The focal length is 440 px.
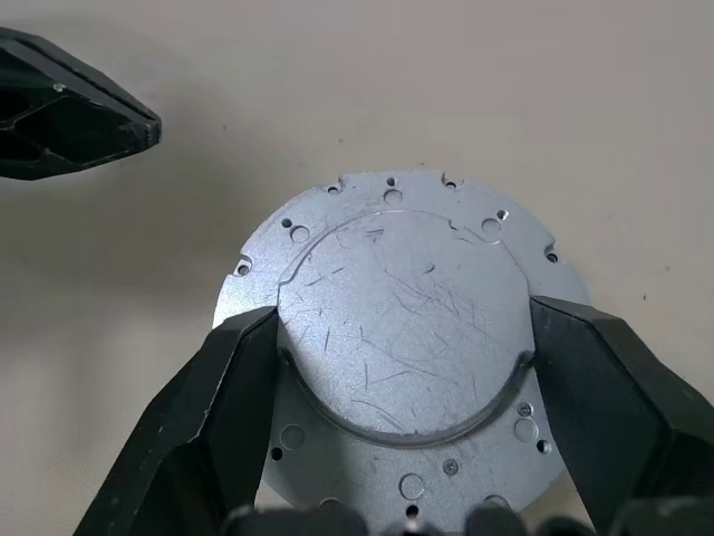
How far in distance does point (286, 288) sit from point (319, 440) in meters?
0.033

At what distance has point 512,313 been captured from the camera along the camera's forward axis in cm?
9.6

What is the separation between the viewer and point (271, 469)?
0.292 ft

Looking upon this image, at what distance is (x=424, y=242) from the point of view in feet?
0.333

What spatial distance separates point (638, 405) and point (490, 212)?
2.17 inches

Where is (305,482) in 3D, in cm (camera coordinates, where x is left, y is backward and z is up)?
(0.9, -8.8, -4.3)

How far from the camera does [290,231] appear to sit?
0.107 m

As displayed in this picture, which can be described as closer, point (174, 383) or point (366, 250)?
point (174, 383)

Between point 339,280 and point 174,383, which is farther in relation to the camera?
point 339,280

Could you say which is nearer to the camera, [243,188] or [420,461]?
[420,461]

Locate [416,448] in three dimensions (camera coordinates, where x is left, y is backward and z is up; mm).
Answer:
(-13, -88, -36)

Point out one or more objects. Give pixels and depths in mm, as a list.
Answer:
- motor housing (402, 280): 98 mm

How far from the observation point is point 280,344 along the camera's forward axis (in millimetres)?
96

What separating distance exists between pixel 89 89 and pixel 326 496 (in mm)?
100

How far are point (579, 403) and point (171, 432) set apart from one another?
68 mm

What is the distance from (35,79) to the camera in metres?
0.089

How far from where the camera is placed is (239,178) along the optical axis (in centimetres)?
16.1

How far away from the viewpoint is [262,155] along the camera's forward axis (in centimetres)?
16.5
